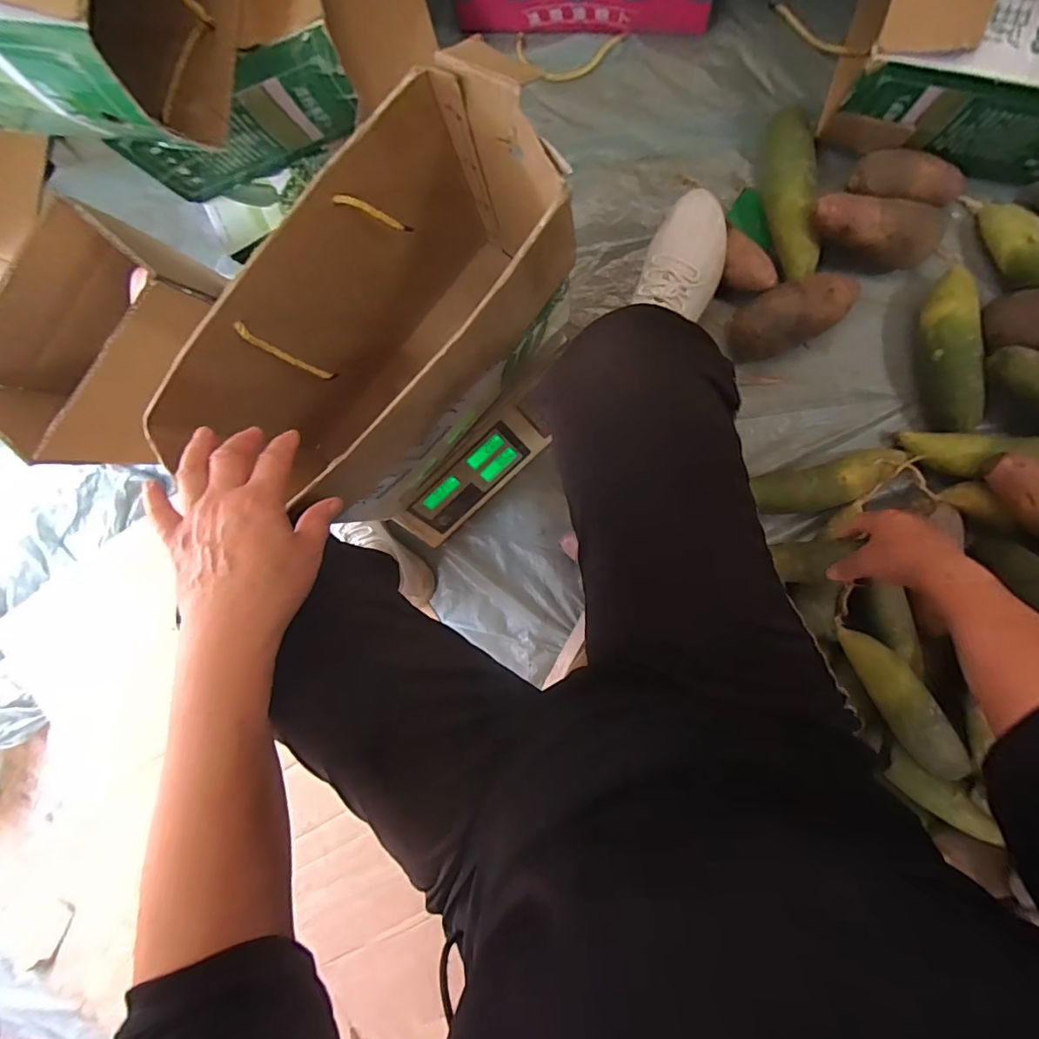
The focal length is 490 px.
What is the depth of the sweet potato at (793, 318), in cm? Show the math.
Edge pixels: (727, 347), (855, 282)
Real size: about 18.2 cm
Size in the image = sqrt((855 - 727)^2 + (347 - 282)^2) = 144 px
Distance from the camera = focal length * real size / size in the image = 490 * 18.2 / 144 = 61.9 cm
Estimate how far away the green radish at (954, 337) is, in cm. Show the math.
Edge pixels: (954, 264), (958, 432)
Real size: about 20.7 cm
Size in the image = sqrt((958 - 954)^2 + (432 - 264)^2) = 168 px
Distance from the camera = focal length * real size / size in the image = 490 * 20.7 / 168 = 60.4 cm
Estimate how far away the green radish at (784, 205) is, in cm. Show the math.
Edge pixels: (785, 107), (792, 281)
Real size: about 21.8 cm
Size in the image = sqrt((792 - 785)^2 + (281 - 107)^2) = 174 px
Distance from the camera = focal length * real size / size in the image = 490 * 21.8 / 174 = 61.4 cm
